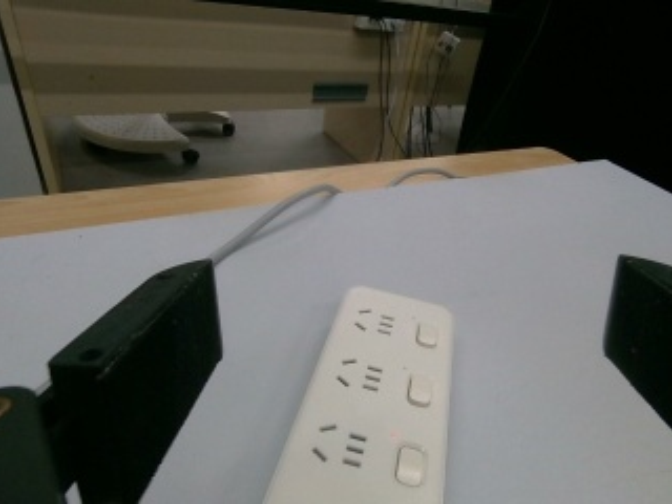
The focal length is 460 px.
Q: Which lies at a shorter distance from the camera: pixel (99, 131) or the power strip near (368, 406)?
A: I'd say the power strip near (368, 406).
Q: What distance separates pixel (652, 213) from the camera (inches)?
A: The depth is 20.4 in.
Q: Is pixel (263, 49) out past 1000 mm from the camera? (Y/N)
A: Y.
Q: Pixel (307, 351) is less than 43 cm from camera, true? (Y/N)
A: Y.
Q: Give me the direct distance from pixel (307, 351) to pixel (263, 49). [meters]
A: About 1.310 m.
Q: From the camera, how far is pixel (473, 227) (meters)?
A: Roughly 0.437 m from the viewpoint.
